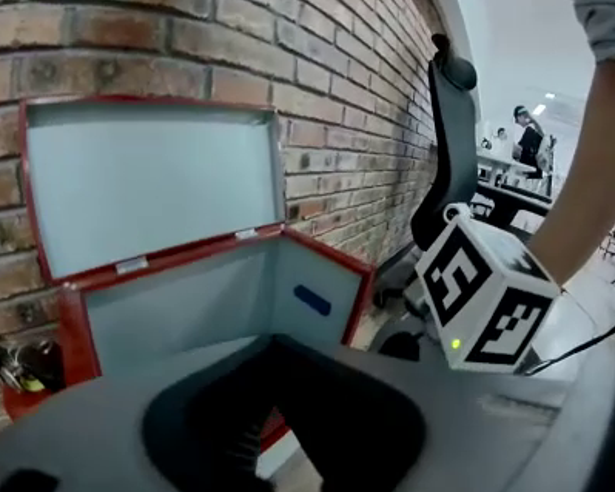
- the raised lid @ (153, 181) camera distance: 10 inches
- the box @ (76, 341) camera depth: 5 inches
- distance the surface at (396, 82) to the raised lid @ (153, 181): 33 inches
- nearest pick (the surface at (440, 312), the surface at (396, 82)): the surface at (440, 312)
- the surface at (153, 142) depth value: 9 inches
- the box @ (76, 341) to the surface at (102, 284) dist: 3 inches
- line length the surface at (309, 153) to the surface at (153, 142): 13 inches
- distance camera to the surface at (309, 153): 19 inches
